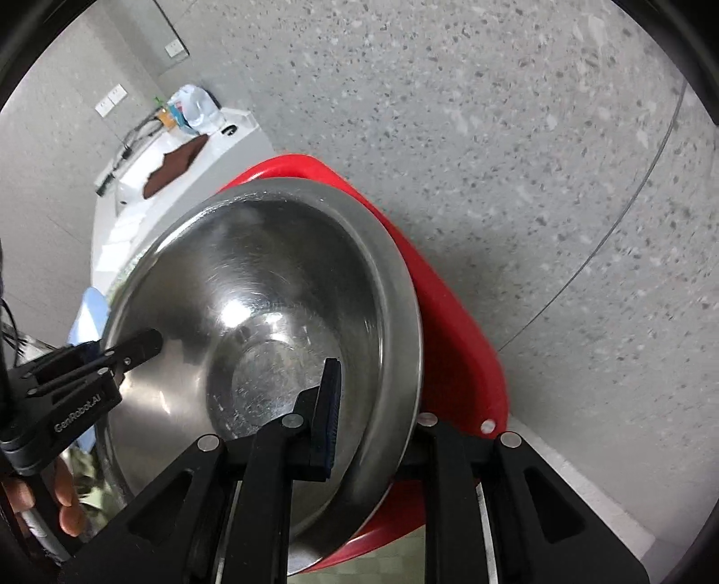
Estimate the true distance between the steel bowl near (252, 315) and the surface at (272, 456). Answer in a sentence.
The steel bowl near (252, 315) and the surface at (272, 456) sit about 14.1 centimeters from each other.
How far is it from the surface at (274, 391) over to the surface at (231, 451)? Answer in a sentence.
The distance separating the surface at (274, 391) and the surface at (231, 451) is roughly 10.5 centimeters.
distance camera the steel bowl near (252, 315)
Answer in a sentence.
From the lens, the steel bowl near (252, 315) is about 18.9 centimeters away.
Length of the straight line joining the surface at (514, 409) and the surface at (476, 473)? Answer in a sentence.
Measured in 3D, the distance from the surface at (514, 409) to the surface at (476, 473) is 93.2 centimeters.
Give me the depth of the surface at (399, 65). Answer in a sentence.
The surface at (399, 65) lies at roughly 18.0 centimeters from the camera.
